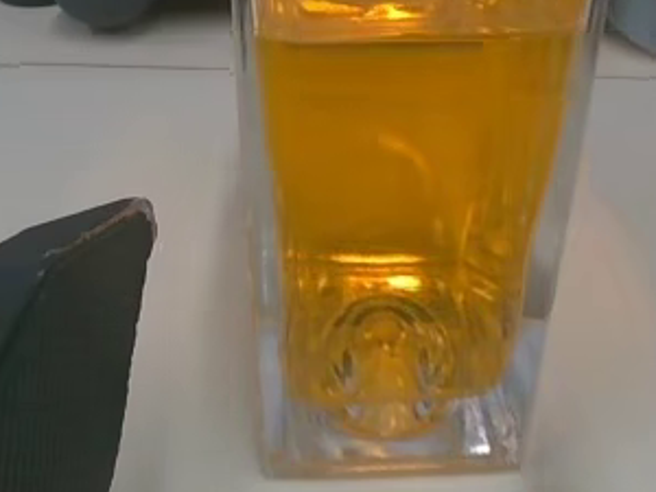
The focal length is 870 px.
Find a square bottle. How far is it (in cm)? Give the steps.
Position in the image: (414, 114)
Edges: (238, 50), (600, 36)
Span in the image = sqrt((600 - 238)**2 + (50 - 36)**2) = 362 px
Physical span ~ 5.3 cm
Distance = focal length * physical span / span in the image = 870 * 5.3 / 362 = 12.7 cm
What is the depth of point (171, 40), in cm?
33.1
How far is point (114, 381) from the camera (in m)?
0.086
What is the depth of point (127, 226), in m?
0.092
